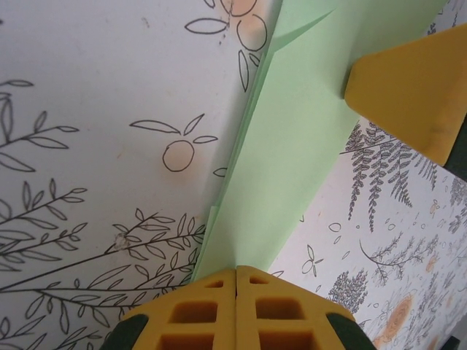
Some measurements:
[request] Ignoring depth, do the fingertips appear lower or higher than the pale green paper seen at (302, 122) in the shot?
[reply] lower
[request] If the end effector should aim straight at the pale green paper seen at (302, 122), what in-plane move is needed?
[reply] right 2.1cm, up 4.8cm
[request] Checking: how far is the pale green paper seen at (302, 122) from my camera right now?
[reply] 9.1cm
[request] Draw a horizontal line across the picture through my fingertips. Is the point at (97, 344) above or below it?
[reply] below
